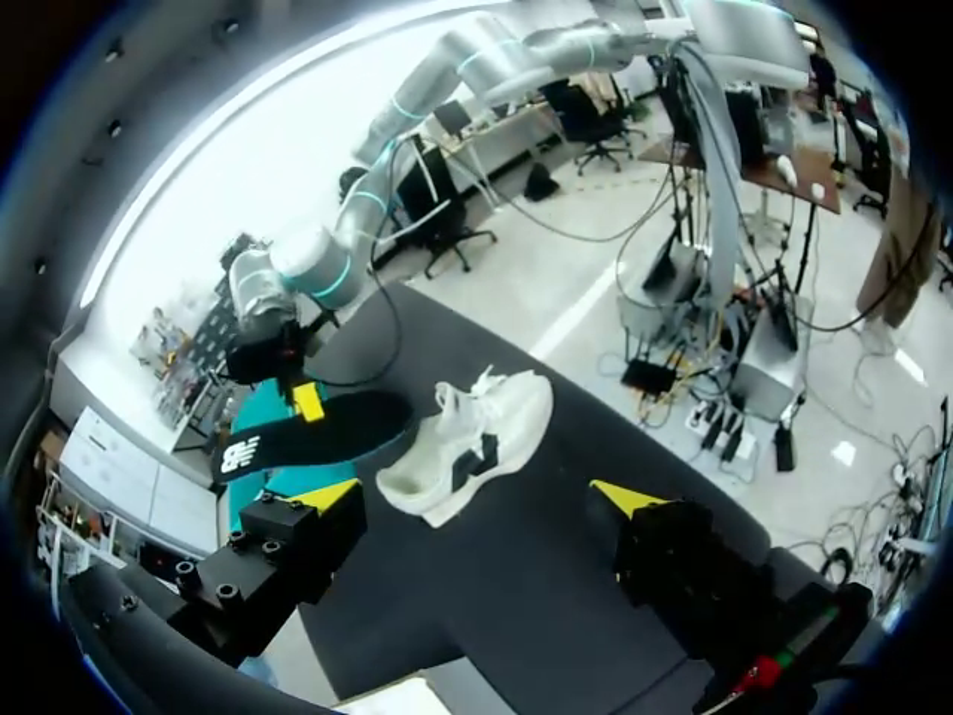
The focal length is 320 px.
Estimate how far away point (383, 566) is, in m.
0.427
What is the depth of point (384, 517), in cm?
48.8
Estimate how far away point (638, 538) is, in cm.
6.6
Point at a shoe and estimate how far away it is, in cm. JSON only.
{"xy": [465, 446], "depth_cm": 39.9}
